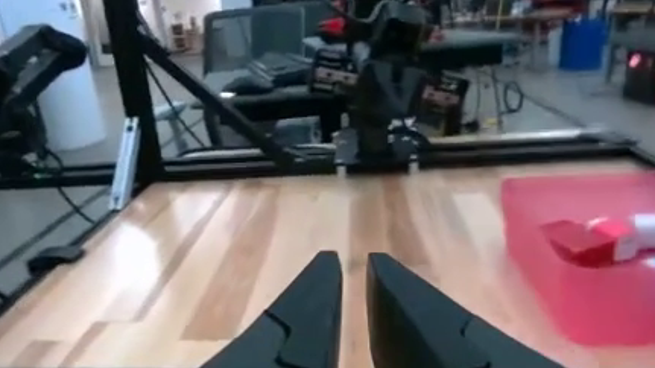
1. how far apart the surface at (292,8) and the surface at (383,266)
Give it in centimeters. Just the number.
214.8
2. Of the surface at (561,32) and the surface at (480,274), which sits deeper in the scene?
surface at (561,32)
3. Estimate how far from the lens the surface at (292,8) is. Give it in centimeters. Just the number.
209.8
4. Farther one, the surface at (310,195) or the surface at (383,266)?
surface at (310,195)
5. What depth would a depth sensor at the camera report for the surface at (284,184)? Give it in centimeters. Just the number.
73.6
